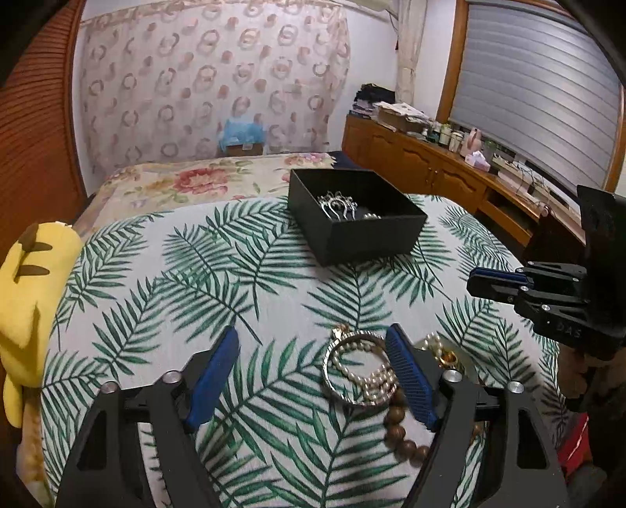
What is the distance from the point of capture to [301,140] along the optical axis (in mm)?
1981

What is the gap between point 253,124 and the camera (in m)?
1.737

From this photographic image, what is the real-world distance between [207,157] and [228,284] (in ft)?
6.549

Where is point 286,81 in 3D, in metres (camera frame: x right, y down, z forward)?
(-0.216, -1.556, 1.572)

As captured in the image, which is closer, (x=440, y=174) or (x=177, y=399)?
(x=177, y=399)

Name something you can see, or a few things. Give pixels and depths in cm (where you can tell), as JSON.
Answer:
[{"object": "silver bangle", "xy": [333, 375]}, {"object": "wooden bead bracelet", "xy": [399, 430]}, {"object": "wooden sideboard", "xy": [450, 172], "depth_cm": 122.2}, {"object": "floral bed", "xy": [188, 180], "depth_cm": 98.7}, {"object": "black open box", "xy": [372, 238], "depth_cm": 24.1}, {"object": "yellow plush toy", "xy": [27, 297]}]

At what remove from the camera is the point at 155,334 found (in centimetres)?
16.3

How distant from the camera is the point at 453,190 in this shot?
1.229m

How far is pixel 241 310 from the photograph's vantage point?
0.645 feet

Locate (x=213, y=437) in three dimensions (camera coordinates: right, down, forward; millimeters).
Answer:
(-65, 111, 117)

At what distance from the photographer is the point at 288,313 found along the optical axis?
202 millimetres

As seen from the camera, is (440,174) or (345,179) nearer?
(345,179)

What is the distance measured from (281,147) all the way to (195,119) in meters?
0.816

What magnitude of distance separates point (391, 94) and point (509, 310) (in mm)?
2245

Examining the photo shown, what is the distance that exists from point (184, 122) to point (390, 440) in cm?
214.9

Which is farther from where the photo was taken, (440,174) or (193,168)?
(440,174)

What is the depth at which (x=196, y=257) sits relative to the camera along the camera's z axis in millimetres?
234

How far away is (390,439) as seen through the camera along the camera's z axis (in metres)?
0.126
